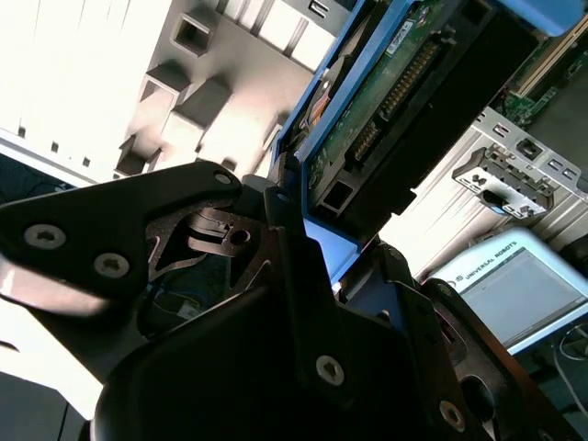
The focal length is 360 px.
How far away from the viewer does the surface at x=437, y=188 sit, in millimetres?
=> 469mm.
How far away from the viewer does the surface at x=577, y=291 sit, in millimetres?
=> 514mm.
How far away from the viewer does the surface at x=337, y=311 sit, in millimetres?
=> 82mm.
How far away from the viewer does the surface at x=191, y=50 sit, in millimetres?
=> 344mm.
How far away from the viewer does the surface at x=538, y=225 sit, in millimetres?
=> 494mm.
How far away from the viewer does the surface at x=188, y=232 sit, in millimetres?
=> 108mm.
